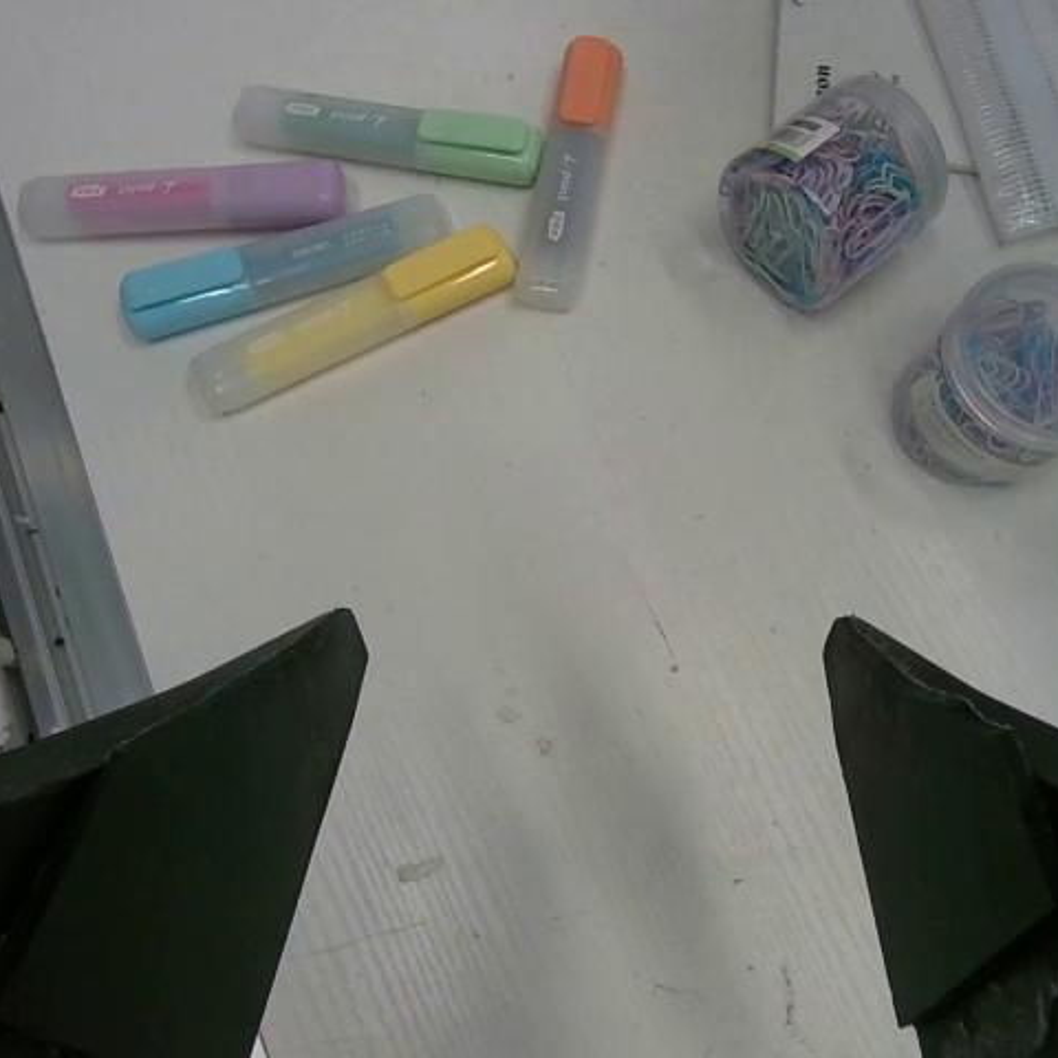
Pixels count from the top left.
Suppose a straight sweep across the picture passes the blue highlighter @ (x=179, y=296) and then the jar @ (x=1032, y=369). Does it end on the right or left side?
(A) right (B) left
=> A
Suppose the pink highlighter @ (x=272, y=192) and the jar swapped positions. From the camera's view, which side of the jar would the pink highlighter @ (x=272, y=192) sit on, left or right?
(A) right (B) left
=> A
If this photo were printed on thin paper, held up to a light and viewed from the back, on which side would the blue highlighter @ (x=179, y=296) be: right or left?
(A) left (B) right
=> B
Suppose I mirror this picture across its horizontal axis. Would the pink highlighter @ (x=272, y=192) then appear on the left or right?
(A) left (B) right
=> A
